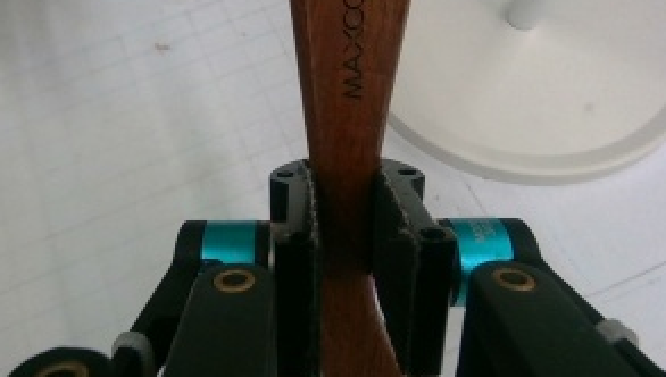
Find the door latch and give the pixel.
not visible
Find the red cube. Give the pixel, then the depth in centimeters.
not in the image
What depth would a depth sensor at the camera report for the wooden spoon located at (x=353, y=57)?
about 8.4 cm
